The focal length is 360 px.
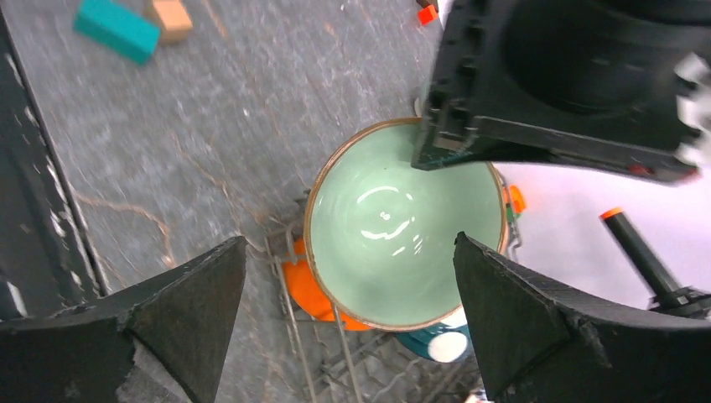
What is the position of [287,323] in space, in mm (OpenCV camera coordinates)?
(-65, 117, 351)

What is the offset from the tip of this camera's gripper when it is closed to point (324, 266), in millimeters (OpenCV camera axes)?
(-15, 18, 51)

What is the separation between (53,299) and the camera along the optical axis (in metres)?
0.23

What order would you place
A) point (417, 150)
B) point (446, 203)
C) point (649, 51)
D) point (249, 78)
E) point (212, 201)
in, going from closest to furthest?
point (649, 51), point (417, 150), point (446, 203), point (212, 201), point (249, 78)

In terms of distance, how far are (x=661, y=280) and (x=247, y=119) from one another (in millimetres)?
618

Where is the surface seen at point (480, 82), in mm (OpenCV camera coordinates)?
(46, -43, 131)

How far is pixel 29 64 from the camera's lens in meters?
0.24

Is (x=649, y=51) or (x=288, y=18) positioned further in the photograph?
(x=288, y=18)

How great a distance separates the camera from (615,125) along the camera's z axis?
12.3cm

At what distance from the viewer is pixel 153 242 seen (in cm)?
28.1

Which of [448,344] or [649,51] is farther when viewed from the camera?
[448,344]

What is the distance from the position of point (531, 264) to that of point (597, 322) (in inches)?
32.14

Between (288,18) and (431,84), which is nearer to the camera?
(431,84)

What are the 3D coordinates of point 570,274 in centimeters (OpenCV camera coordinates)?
(45.1, 15.0, 74.9)

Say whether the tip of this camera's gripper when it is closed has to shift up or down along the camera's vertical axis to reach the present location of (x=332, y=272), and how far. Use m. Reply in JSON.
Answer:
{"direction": "down", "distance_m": 0.023}

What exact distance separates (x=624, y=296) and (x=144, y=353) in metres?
0.86

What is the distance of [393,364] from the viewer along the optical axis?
1.472ft

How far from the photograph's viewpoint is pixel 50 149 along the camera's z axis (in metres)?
0.25

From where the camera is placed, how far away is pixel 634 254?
0.56 meters

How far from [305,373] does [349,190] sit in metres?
0.23

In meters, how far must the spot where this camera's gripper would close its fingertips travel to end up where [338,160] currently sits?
0.06

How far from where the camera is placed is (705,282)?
616 millimetres

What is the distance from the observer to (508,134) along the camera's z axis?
0.13m

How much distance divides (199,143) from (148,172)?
5.2cm

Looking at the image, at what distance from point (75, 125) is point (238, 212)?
13.8 centimetres

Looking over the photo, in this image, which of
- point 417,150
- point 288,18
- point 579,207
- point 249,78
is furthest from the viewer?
point 579,207

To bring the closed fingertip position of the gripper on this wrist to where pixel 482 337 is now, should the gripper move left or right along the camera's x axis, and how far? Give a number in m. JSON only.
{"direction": "right", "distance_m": 0.044}
